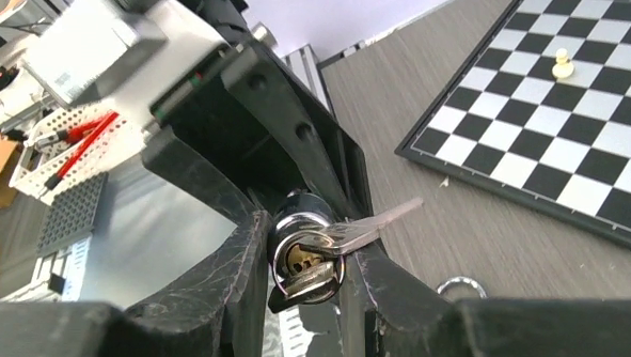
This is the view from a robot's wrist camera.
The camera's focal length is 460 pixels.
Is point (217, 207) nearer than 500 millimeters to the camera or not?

yes

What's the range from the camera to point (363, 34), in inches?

About 32.9 inches from the camera.

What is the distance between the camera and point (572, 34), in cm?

Estimated at 54.8 centimeters.

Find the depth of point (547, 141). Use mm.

Point (547, 141) sits about 481 millimeters away.

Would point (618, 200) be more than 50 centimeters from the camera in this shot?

no

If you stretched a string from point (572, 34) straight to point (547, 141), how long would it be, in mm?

Straight line: 164 millimeters.

